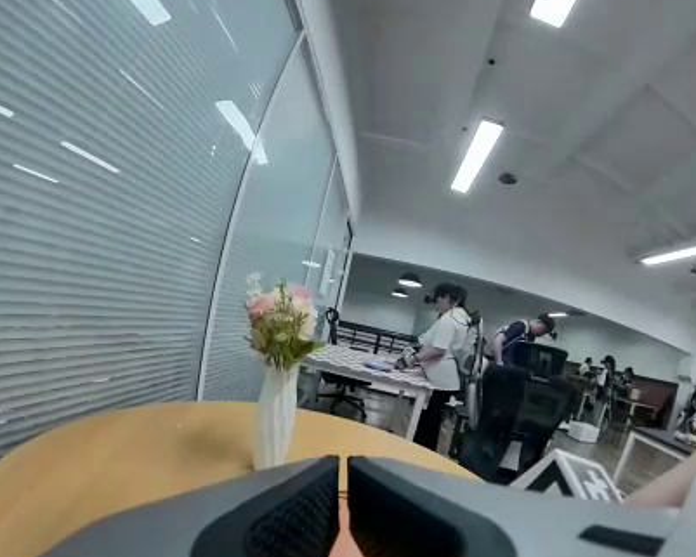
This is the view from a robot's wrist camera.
| distant one of point <341, 163>, point <153, 287> | Point <341, 163> |
| est. distance point <92, 320> to point <341, 163> | 2.30 m |
| nearer to lens (point <306, 169> / point <459, 332>) | Point <306, 169> |
| camera range to point <516, 361> | 1.15 m |
| farthest of point <330, 209> and point <92, 320> | Point <330, 209> |
